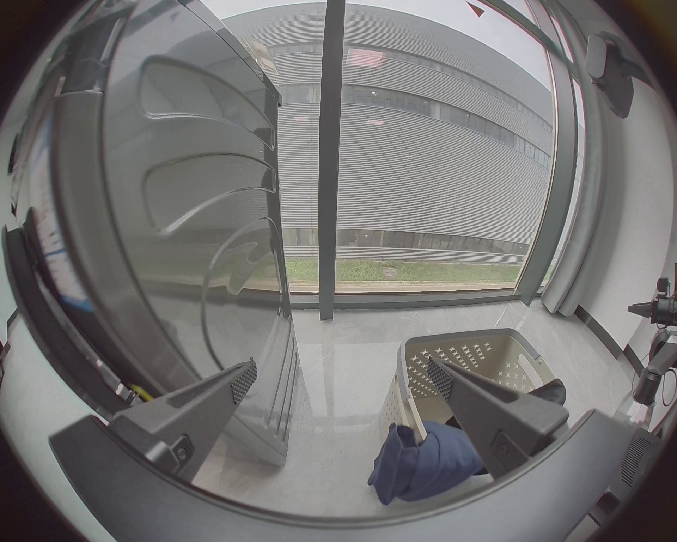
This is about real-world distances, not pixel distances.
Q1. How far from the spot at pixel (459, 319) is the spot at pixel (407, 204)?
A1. Approximately 0.69 m.

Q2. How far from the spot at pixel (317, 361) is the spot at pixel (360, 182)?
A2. Approximately 0.77 m.

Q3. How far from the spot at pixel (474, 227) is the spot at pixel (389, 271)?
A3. Approximately 0.55 m.

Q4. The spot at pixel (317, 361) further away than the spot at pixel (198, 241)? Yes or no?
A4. Yes.

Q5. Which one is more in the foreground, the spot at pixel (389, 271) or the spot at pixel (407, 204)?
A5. The spot at pixel (407, 204) is nearer.

